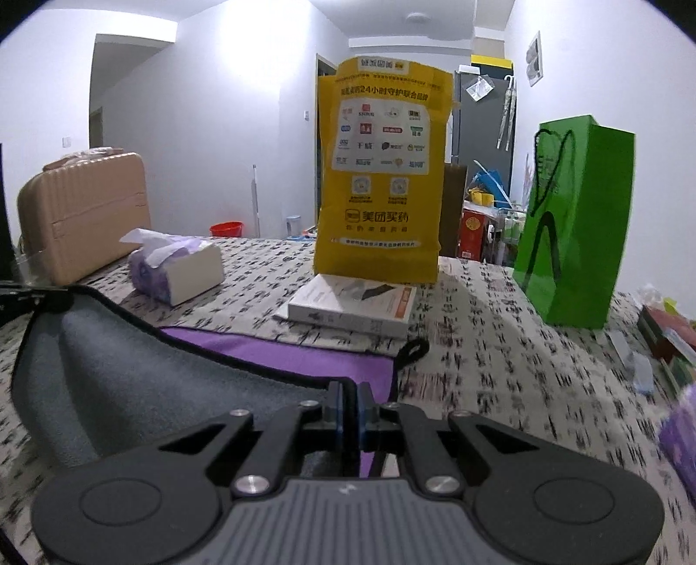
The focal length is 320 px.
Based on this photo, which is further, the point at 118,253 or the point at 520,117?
the point at 520,117

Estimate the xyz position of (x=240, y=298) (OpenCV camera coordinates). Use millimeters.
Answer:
(-146, -21, 415)

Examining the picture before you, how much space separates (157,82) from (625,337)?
411.3cm

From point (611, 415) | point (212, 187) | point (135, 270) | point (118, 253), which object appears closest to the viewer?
point (611, 415)

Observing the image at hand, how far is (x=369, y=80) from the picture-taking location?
302 mm

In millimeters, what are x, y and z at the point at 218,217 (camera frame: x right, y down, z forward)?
(-1296, -960, 2905)

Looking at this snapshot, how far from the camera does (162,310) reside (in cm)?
38.1

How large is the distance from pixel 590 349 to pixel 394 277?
11.03 inches

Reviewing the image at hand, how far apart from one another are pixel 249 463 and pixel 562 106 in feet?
5.98

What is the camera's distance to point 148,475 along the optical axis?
0.05 metres

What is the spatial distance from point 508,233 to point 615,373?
1651 mm

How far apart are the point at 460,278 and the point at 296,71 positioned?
3.04 metres

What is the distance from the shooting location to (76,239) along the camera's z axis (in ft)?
1.44

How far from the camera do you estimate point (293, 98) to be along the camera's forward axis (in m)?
2.50

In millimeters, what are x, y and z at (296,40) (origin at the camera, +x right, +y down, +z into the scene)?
(-503, -2618, 2224)

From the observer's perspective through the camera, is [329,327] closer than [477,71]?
Yes

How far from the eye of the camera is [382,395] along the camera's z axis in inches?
9.74

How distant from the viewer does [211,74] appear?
2.25 m

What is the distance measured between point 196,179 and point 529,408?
3.37 metres

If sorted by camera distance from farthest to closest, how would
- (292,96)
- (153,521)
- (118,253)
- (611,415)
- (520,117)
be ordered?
(292,96), (520,117), (118,253), (611,415), (153,521)

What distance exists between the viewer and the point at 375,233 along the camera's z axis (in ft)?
1.34

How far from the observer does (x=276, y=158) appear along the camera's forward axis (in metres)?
2.52

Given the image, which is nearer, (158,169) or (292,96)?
(292,96)
